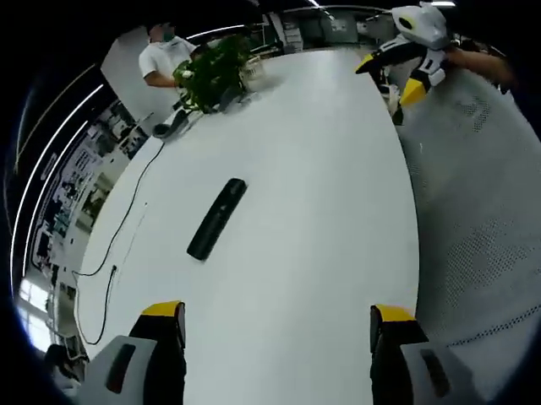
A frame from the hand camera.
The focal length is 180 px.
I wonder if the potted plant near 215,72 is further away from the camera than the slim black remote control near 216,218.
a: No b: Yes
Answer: b
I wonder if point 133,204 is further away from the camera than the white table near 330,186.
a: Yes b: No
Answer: a
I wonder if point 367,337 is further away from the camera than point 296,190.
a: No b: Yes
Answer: a
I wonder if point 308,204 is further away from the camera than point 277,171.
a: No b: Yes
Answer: a
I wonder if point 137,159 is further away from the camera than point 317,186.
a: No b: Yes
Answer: b
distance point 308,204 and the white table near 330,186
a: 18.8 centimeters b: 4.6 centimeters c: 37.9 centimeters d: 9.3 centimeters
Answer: b
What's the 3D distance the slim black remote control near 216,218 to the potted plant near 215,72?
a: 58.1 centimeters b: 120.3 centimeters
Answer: a
